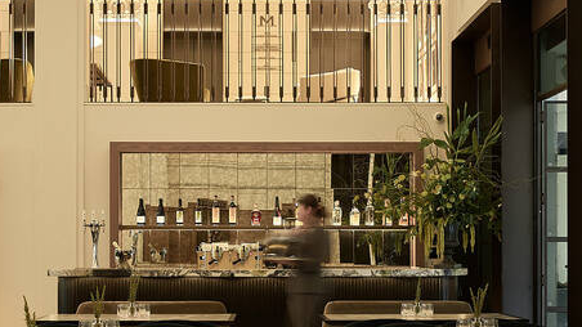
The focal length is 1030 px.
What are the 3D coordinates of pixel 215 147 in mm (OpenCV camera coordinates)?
(-780, -167, 10685)

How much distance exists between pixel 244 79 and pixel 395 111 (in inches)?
186

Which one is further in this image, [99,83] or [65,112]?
[99,83]

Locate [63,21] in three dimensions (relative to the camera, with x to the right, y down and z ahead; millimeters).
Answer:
(-2320, -1455, 10453)

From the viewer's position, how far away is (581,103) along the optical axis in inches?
250

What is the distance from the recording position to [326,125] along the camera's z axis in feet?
35.4

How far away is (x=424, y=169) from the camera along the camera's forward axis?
9.64 meters

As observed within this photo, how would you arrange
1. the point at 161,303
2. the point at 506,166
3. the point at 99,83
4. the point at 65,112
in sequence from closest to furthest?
the point at 161,303 < the point at 506,166 < the point at 65,112 < the point at 99,83

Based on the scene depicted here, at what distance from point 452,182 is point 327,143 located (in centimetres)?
218

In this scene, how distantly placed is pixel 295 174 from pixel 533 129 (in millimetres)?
3387

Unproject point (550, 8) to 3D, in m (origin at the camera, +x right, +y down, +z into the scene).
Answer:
(1.94, -1.16, 7.92)

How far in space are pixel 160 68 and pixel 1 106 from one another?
1735 mm

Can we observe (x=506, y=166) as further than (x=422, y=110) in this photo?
No

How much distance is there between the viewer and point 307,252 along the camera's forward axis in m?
7.78

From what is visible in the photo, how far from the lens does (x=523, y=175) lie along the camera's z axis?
28.1 ft

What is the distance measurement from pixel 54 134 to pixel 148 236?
145 cm

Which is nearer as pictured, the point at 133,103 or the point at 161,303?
the point at 161,303

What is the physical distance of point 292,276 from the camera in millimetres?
7885

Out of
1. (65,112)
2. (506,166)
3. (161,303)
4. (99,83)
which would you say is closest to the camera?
(161,303)

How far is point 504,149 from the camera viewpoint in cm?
853

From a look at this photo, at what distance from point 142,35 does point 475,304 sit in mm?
10082

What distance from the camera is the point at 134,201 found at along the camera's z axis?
425 inches

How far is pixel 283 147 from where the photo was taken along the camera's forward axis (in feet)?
35.2
